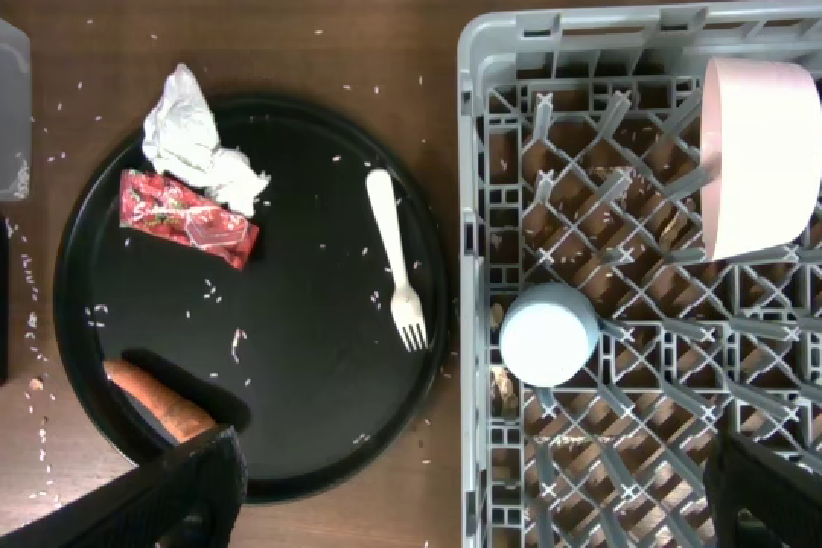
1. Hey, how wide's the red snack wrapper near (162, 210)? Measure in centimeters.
4.9 centimeters
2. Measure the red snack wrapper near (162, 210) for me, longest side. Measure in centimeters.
13.3 centimeters
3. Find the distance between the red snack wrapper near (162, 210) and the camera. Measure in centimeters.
44.8 centimeters
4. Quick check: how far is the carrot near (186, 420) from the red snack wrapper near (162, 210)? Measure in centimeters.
19.0 centimeters
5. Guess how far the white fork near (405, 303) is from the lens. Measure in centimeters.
42.0 centimeters
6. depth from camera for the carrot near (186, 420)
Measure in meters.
0.423 meters
